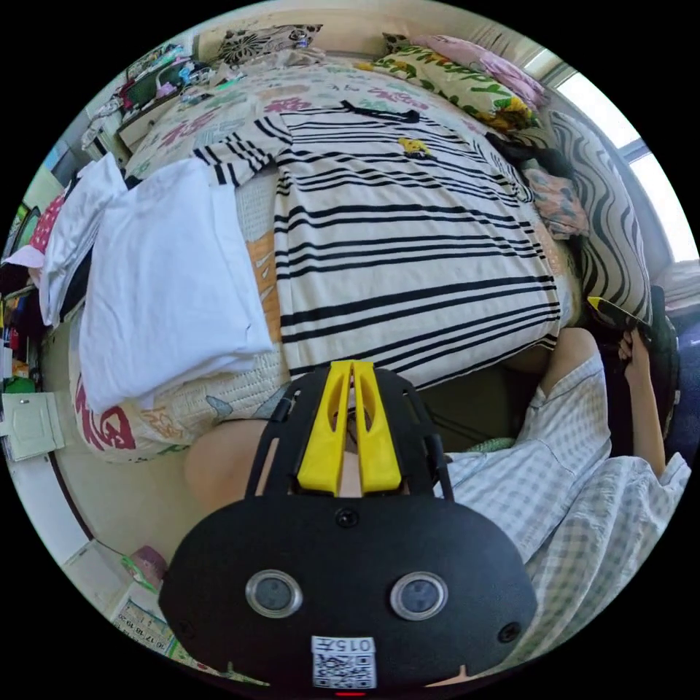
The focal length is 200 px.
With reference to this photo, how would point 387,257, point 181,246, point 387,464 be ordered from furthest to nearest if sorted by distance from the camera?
point 387,257 > point 181,246 > point 387,464

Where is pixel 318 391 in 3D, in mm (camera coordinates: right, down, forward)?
(-17, 17, 97)

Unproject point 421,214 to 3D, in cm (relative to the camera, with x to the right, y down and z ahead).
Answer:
(10.9, -22.5, 26.9)

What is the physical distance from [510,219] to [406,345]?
401 millimetres

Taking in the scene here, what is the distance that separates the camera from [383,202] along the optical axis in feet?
0.851

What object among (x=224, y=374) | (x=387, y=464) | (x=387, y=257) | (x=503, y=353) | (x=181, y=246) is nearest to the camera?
(x=387, y=464)

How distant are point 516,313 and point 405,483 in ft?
1.258

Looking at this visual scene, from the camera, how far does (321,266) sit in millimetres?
241

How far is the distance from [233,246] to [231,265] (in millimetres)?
30

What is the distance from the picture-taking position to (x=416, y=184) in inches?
10.73

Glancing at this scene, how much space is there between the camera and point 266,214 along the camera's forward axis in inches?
9.29

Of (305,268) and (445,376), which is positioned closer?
(305,268)

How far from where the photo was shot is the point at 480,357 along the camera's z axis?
0.297 m

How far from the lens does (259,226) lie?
9.25 inches

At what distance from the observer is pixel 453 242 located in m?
0.276

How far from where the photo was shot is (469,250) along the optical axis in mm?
280

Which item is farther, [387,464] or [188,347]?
[188,347]

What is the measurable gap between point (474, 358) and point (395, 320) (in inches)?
5.99

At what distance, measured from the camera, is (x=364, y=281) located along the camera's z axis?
0.250 metres

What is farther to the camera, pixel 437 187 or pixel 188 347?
pixel 437 187

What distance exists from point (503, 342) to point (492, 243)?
7.09 inches

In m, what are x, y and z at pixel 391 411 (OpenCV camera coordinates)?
(0.017, 0.024, 0.086)

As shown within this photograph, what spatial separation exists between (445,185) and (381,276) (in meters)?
0.258
